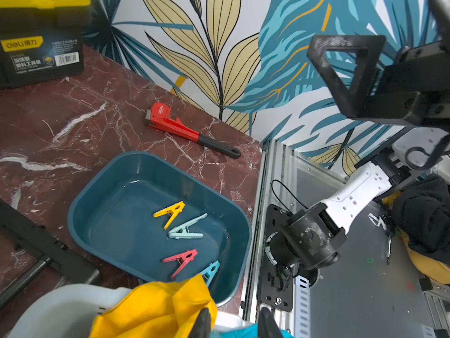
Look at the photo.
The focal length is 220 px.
[INFO] fingertips → the basket at pixel (52,327): 21 centimeters
[INFO] gap fingertips the teal clothespin at pixel (179,233): 30 centimeters
